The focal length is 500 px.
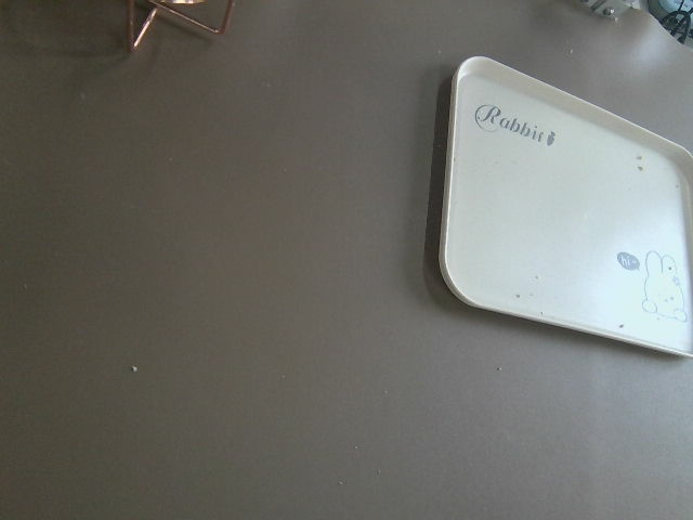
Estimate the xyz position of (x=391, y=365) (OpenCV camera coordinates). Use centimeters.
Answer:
(3.0, 6.9, 33.8)

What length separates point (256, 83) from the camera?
13.80 inches

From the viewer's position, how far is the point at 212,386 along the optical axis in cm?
29.1

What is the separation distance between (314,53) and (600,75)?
12.31 inches

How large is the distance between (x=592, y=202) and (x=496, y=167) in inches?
4.25

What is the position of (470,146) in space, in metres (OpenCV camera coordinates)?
(0.101, -0.095, 0.412)

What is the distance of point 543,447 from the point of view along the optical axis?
370 mm

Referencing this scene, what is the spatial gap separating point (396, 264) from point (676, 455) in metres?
0.297

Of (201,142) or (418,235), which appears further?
(418,235)

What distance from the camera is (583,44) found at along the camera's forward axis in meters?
0.510

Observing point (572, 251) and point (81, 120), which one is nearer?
point (81, 120)

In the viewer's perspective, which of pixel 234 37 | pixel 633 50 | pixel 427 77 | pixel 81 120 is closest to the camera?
pixel 81 120

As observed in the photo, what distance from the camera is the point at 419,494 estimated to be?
324mm

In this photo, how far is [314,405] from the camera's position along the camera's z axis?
311 millimetres

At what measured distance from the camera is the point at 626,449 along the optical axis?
1.319 ft

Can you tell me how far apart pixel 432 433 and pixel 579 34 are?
42.8 centimetres

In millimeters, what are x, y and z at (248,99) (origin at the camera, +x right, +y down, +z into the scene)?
(-67, -112, 345)

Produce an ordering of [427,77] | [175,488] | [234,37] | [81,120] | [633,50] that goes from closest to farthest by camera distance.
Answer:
[175,488] < [81,120] < [234,37] < [427,77] < [633,50]

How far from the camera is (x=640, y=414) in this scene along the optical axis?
1.368 feet

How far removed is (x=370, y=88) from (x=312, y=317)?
7.35 inches

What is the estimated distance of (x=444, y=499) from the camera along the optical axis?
0.330 metres

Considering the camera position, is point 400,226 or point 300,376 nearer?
point 300,376

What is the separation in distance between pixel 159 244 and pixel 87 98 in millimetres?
99
